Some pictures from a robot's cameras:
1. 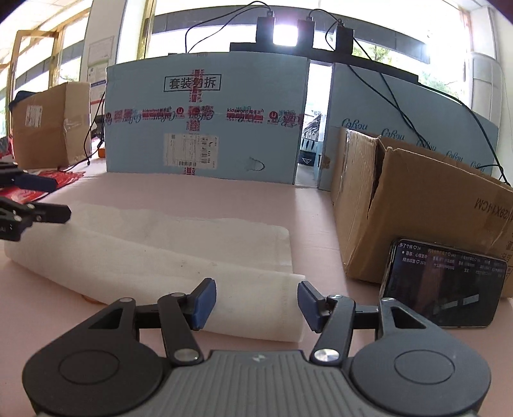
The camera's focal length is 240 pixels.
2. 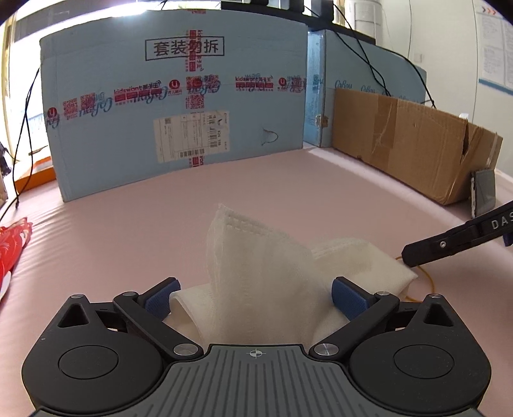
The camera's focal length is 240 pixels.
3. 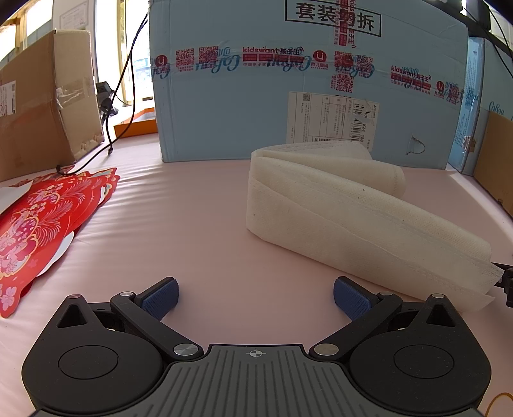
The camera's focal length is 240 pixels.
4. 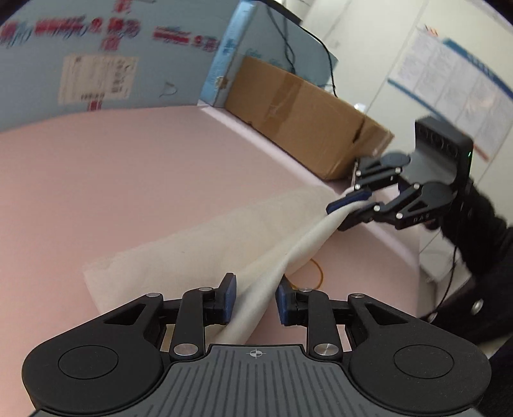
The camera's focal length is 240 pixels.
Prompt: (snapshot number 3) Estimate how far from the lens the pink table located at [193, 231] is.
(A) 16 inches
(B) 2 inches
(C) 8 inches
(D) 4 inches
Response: C

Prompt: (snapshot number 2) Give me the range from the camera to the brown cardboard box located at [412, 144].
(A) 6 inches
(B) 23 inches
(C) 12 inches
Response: C

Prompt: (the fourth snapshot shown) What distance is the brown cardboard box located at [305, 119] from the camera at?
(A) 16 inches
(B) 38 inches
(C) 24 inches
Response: A

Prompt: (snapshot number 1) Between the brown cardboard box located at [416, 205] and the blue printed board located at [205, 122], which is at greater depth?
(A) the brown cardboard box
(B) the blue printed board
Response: B

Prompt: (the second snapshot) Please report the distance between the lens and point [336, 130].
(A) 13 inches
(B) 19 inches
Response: B

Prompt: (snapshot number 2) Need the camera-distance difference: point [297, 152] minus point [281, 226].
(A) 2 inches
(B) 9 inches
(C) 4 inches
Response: B

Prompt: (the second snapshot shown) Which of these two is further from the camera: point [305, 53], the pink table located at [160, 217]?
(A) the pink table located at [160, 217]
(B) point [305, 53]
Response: B

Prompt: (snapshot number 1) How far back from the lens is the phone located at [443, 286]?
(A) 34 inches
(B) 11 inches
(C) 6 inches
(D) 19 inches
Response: C

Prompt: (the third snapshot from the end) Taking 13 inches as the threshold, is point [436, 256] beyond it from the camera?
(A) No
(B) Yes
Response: A

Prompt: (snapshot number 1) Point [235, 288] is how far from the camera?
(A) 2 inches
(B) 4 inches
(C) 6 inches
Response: C

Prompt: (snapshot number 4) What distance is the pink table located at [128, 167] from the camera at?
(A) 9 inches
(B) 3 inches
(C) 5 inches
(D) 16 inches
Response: A

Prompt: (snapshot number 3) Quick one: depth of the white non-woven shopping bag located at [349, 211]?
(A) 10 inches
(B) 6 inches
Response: B

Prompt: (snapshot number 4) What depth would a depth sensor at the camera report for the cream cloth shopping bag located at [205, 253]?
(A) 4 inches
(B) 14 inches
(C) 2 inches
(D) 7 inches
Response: D

